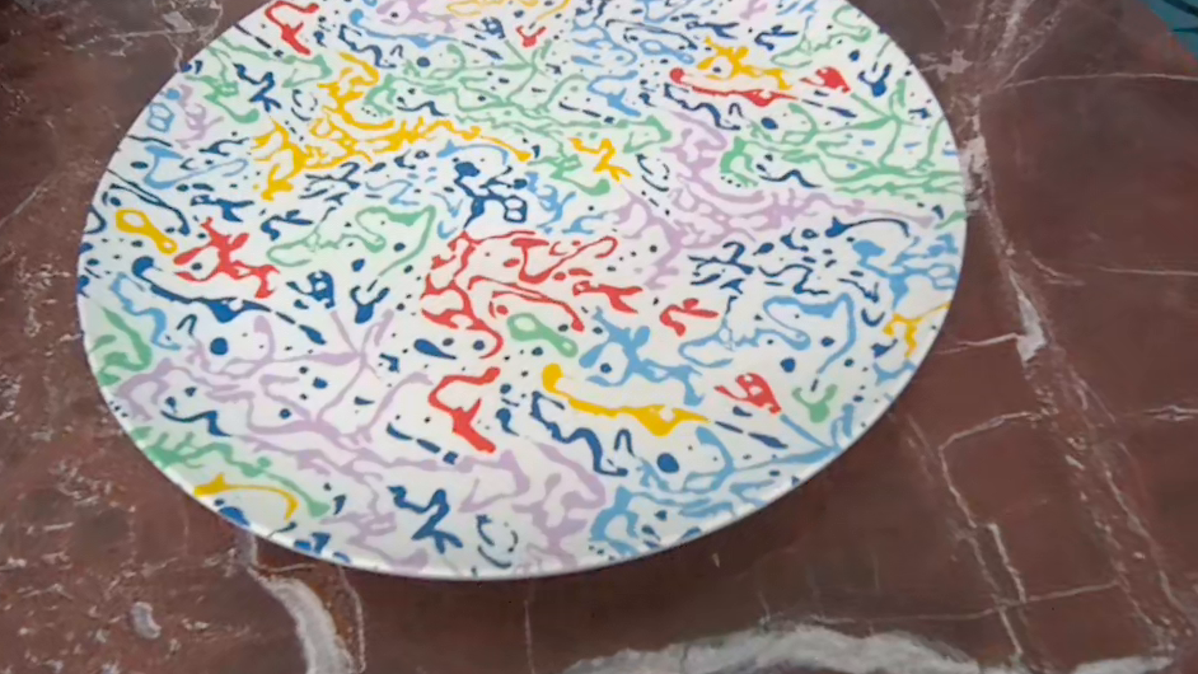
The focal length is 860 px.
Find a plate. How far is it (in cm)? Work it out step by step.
Location: (523, 239)
Endpoints: (79, 313), (962, 187)
Size in the image = sqrt((962 - 79)^2 + (313 - 187)^2) = 892 px
True size: about 24.6 cm
Depth = focal length * true size / size in the image = 860 * 24.6 / 892 = 23.7 cm
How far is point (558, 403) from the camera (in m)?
0.221
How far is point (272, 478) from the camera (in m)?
0.201
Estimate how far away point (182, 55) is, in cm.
32.8
